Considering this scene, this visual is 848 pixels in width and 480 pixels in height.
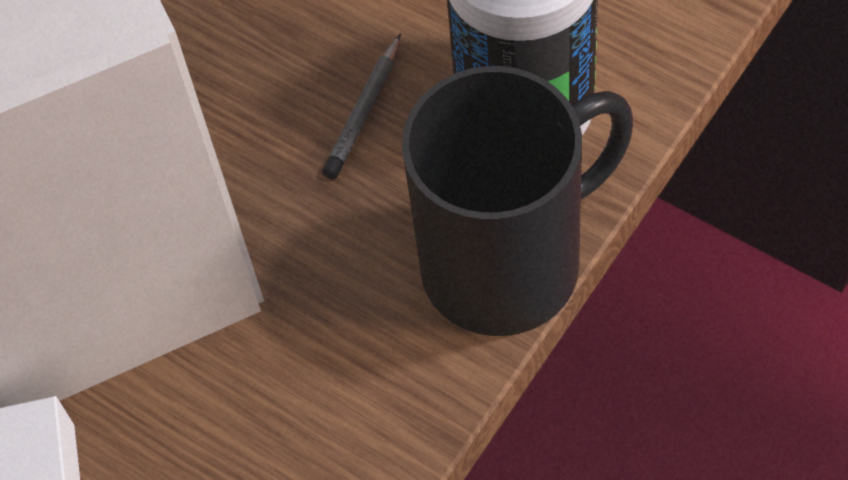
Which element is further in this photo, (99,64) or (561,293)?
(561,293)

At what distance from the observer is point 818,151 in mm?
1564

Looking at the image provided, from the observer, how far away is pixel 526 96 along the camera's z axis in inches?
29.73

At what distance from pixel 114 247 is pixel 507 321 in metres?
0.186

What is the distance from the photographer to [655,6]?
2.926ft

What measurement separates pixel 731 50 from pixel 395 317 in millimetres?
224

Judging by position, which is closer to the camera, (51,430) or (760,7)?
(51,430)

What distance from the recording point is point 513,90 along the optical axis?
75.5 centimetres

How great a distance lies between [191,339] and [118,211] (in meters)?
0.127

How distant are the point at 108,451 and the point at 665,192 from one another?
108.2cm

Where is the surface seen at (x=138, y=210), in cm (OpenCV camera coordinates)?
(-11.7, -1.2, 70.8)

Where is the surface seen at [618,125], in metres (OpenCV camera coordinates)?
(0.088, -0.052, 0.778)

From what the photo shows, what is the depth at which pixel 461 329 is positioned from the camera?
810mm

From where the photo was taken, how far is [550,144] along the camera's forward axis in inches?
30.55

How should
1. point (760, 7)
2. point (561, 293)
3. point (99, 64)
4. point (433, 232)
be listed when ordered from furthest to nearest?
1. point (760, 7)
2. point (561, 293)
3. point (433, 232)
4. point (99, 64)

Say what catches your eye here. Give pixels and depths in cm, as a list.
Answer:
- mug [502, 167]: 81.4 cm

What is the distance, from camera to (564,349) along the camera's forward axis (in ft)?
5.675

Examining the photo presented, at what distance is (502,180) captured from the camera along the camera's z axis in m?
0.825
